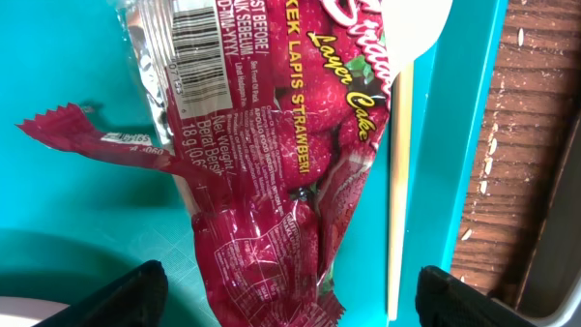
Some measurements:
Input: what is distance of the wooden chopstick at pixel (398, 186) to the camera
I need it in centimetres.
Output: 13.3 cm
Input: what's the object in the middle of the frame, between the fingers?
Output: red strawberry layer cake wrapper
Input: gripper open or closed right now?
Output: open
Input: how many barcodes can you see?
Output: one
